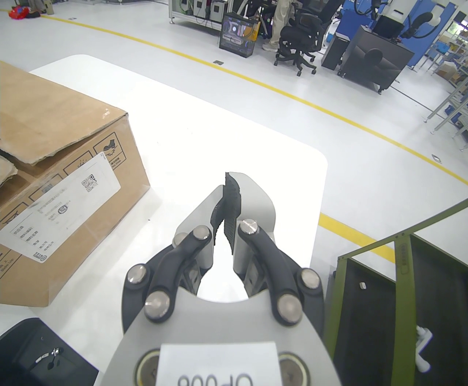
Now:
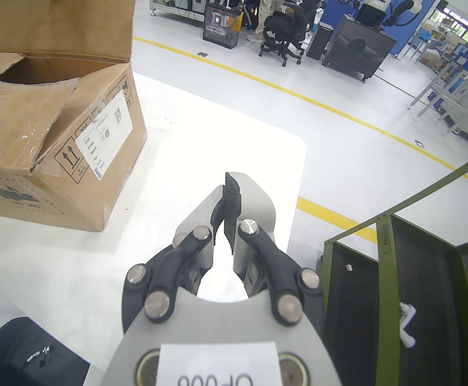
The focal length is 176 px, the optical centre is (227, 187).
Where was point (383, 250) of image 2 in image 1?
[401, 270]
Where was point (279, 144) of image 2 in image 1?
[300, 157]
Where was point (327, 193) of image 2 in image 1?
[340, 206]
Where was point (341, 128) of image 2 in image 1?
[356, 140]
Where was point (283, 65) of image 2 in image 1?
[298, 74]
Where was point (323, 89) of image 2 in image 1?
[338, 99]
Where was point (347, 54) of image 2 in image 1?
[363, 65]
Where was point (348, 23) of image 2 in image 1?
[365, 35]
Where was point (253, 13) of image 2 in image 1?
[270, 23]
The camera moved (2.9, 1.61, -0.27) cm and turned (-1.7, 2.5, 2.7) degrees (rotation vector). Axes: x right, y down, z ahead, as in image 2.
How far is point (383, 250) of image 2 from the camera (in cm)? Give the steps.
Match in image 1: (401, 270)
Lens distortion: too large to triangulate
Depth ≈ 55.4 cm
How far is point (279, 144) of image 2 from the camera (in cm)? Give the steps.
Match in image 1: (300, 157)
Lens distortion: small
With the camera's turn undone = (300, 157) rotated by (1.7, -2.5, -2.7) degrees = (290, 149)
Shift in x = 290 - 279 = 11 px
Pixels from centre = 290 - 227 = 63 px
Depth = (focal length · move right - pixels from centre · move ahead) / shift = (176 · 2.9 - 63 · (-0.27)) / 11 = (510.4 - (-17.01)) / 11 = 527.41 / 11 = 47.9 cm
